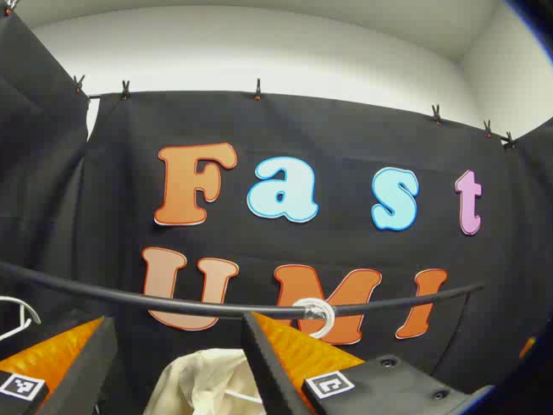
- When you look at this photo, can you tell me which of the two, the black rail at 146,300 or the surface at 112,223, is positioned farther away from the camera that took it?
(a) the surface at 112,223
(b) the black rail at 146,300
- a
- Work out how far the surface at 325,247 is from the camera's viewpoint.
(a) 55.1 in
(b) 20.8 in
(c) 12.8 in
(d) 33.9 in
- d
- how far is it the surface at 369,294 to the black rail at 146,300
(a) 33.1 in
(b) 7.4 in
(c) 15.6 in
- a
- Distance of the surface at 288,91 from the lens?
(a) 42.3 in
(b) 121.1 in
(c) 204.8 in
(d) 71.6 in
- a
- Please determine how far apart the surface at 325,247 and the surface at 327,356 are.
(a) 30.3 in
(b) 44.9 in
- a
